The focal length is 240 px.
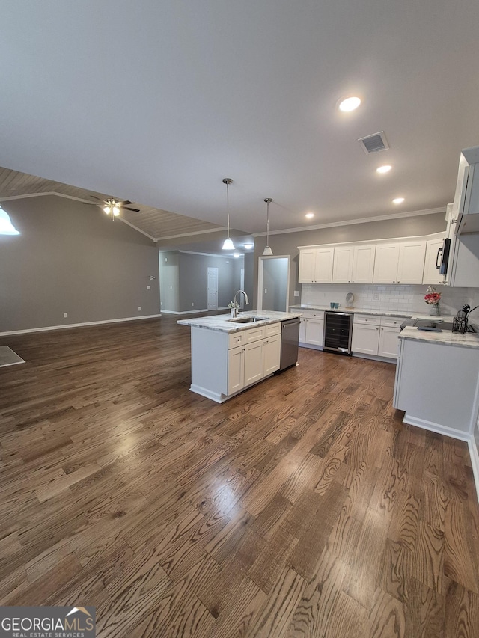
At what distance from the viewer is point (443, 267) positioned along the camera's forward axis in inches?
102

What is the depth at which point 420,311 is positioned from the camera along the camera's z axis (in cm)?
452

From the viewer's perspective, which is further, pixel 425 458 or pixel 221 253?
pixel 221 253

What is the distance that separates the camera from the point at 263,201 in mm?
4086

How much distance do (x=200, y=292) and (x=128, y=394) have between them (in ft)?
26.8

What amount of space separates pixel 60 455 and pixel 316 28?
337 cm

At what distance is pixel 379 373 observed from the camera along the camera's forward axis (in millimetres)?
4000

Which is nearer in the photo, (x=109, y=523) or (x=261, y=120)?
(x=109, y=523)

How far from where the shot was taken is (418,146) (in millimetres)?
2363

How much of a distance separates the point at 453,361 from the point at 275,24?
113 inches

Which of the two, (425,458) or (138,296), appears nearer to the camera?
(425,458)

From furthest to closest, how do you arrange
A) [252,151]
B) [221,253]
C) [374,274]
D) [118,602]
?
1. [221,253]
2. [374,274]
3. [252,151]
4. [118,602]

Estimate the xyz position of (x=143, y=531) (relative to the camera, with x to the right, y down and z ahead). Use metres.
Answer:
(-0.56, 1.24, 1.42)

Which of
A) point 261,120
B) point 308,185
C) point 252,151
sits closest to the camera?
point 261,120

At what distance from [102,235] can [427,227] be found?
8589 mm

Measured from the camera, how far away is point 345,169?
2.88 m

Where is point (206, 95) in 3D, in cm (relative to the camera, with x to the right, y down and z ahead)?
(-24, -163, 179)

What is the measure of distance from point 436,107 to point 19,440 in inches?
174

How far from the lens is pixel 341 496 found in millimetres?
1680

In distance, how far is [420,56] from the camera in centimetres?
146

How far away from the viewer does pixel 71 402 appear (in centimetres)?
292

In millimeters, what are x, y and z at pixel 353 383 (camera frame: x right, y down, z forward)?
(1671, 943, 3586)

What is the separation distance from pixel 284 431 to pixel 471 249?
2.54m
